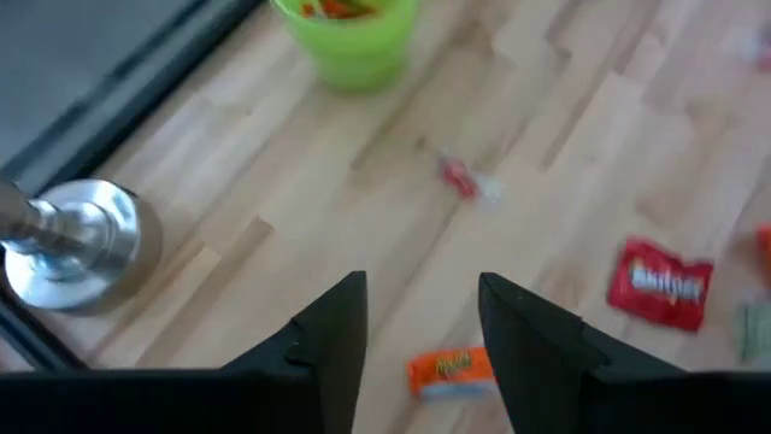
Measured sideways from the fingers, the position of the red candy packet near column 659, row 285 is 0.232 m right.
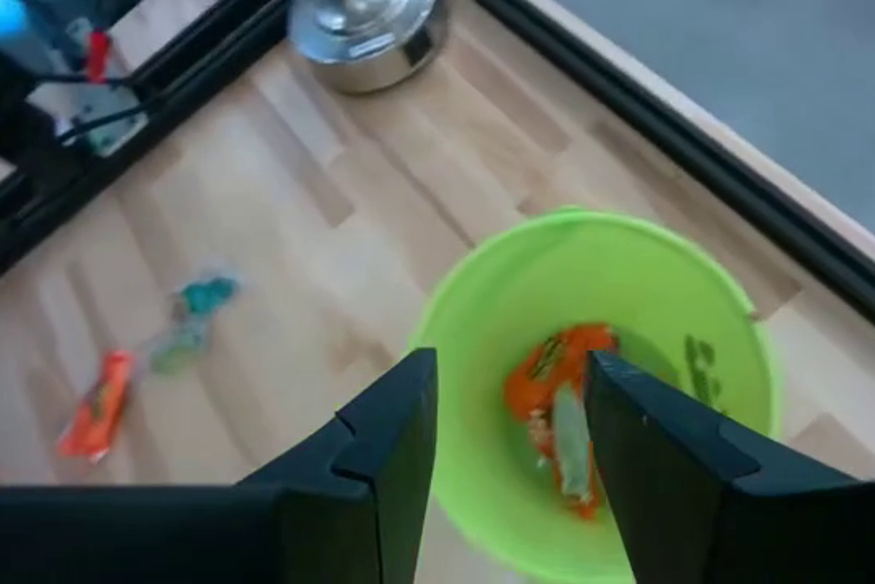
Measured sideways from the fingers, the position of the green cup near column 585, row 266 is 0.045 m right.
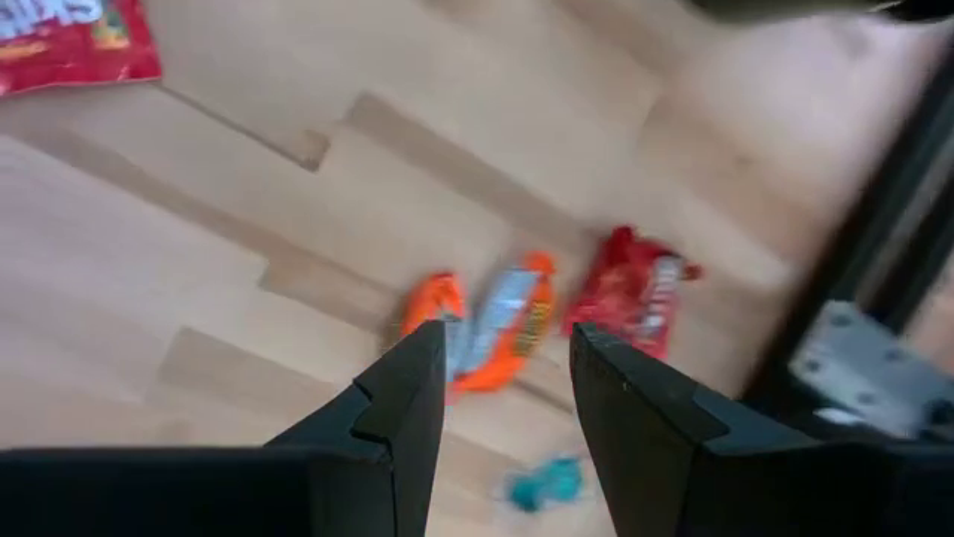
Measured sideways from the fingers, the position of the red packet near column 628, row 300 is 0.069 m right.
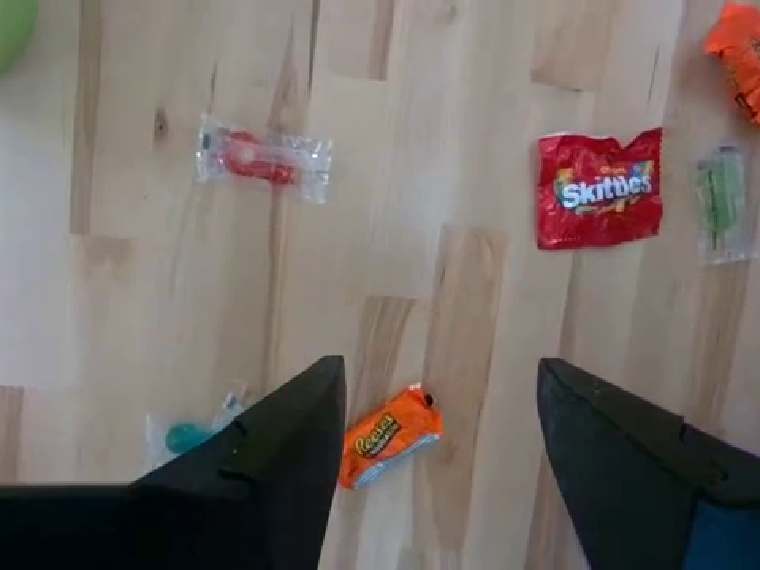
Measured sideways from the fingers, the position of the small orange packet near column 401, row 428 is 0.008 m left.
